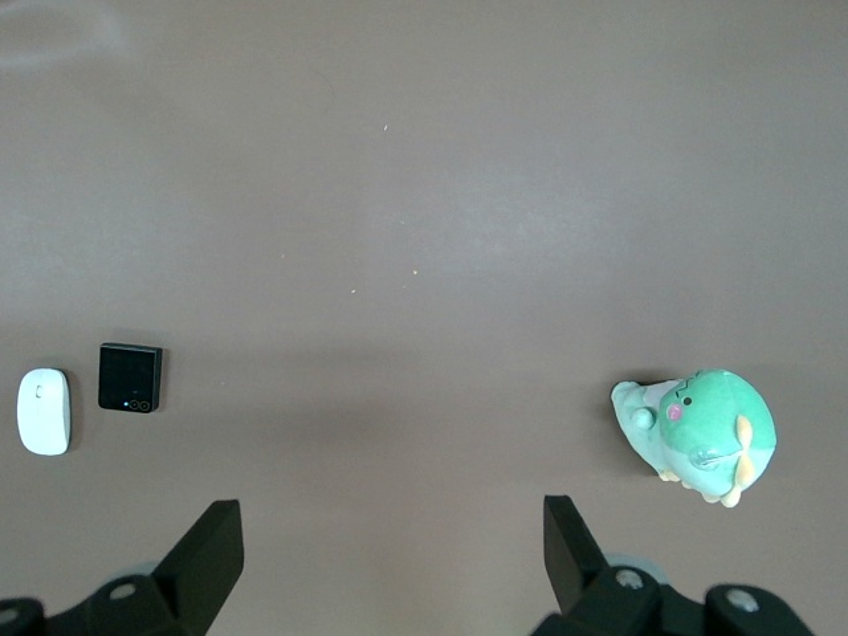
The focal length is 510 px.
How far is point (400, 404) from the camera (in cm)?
65.6
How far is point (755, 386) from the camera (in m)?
0.649
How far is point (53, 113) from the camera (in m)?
0.627
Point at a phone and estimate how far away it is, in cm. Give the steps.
Position in the image: (131, 379)
Opposite edges: (127, 411), (132, 344)
Apparent size = √((132 − 127)² + (411 − 344)²) = 67 px
Actual size ≈ 8.7 cm
Depth = focal length × actual size / apparent size = 510 × 8.7 / 67 = 66.2 cm
